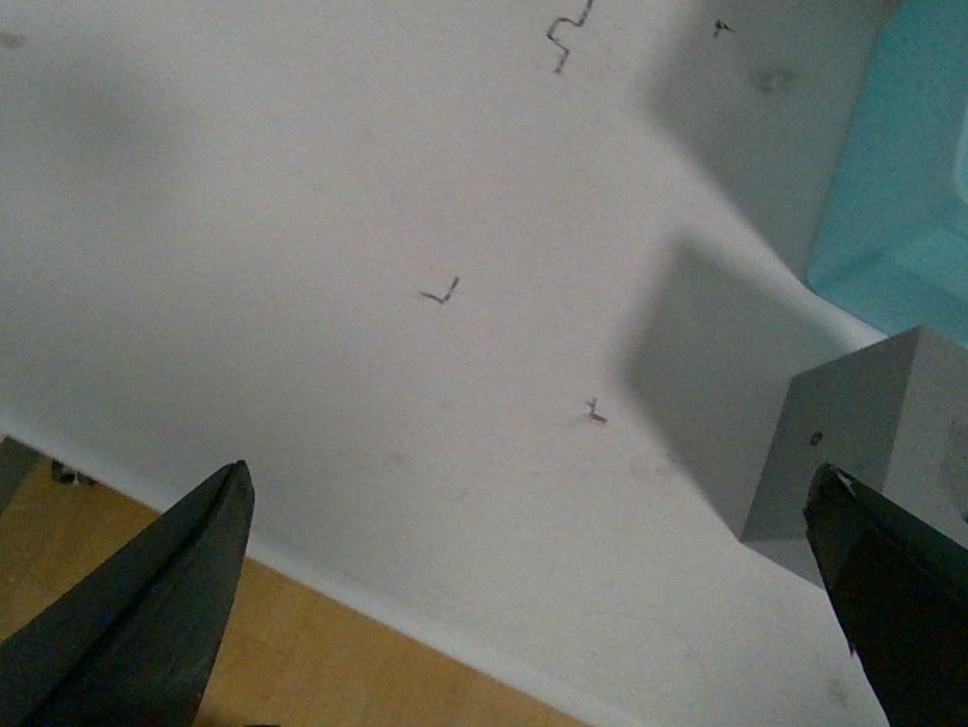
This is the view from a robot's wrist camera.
Tell me the along-axis distance from the gripper's tips to the blue box located at (908, 240). 19 cm
how far left or right do the fingers have to go to be in line with the blue box located at (908, 240) right: 19 cm
